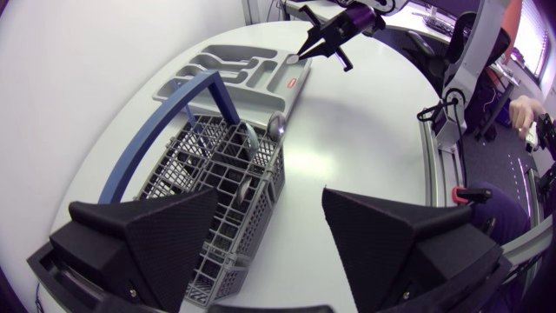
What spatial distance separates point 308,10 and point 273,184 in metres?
0.335

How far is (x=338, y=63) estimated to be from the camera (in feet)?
1.755

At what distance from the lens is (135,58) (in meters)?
0.552

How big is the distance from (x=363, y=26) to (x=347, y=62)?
0.092 metres

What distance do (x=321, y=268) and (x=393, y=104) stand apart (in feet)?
1.313

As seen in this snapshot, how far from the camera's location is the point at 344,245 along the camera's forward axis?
80 millimetres

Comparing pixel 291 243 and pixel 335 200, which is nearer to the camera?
pixel 335 200

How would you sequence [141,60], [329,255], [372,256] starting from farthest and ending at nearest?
[141,60]
[329,255]
[372,256]

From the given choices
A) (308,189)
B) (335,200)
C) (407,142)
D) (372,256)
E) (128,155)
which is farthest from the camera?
(407,142)

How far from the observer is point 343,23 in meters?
0.285

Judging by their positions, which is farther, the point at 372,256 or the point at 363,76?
the point at 363,76

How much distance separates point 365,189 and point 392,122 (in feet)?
0.614

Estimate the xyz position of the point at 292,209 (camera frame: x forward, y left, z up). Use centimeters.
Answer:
(29.9, -3.6, -10.8)

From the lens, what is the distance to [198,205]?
0.284 feet

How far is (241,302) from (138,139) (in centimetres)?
25.8

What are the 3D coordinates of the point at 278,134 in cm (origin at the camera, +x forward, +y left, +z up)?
(23.0, -1.0, 0.9)

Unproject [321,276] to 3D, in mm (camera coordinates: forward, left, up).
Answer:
(230, -75, -194)

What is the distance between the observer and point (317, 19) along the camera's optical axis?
32.8cm

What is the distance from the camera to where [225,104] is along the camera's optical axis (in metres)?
0.222

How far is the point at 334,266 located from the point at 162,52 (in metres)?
0.873

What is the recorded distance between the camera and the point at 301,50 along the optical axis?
383mm

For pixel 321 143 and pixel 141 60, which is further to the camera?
pixel 141 60

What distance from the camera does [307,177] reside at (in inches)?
12.99
